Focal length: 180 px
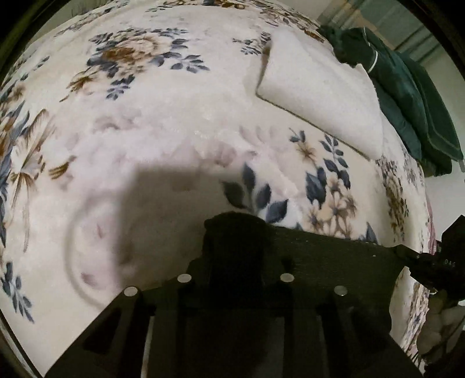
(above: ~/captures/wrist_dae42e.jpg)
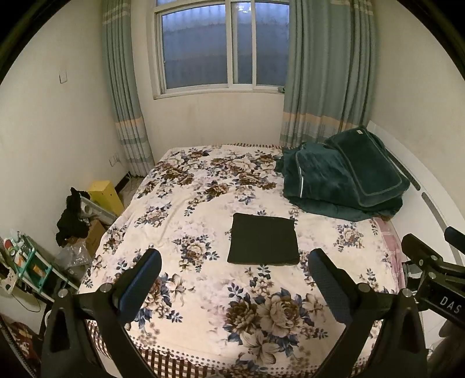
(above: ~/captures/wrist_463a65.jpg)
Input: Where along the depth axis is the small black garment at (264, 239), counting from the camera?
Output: Around 822 millimetres.
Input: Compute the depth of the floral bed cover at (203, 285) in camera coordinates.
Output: It's roughly 657 millimetres from the lens.
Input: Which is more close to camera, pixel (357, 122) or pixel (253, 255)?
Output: Pixel (253, 255), by the look of it.
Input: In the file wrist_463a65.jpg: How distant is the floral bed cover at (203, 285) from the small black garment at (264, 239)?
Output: It's about 352 millimetres.
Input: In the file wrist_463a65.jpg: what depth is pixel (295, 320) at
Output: The depth is 527 millimetres.
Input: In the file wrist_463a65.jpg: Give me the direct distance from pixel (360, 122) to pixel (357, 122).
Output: Somewhere around 55 millimetres.
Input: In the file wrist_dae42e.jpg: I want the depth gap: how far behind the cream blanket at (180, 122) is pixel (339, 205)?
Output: About 41 millimetres further away.
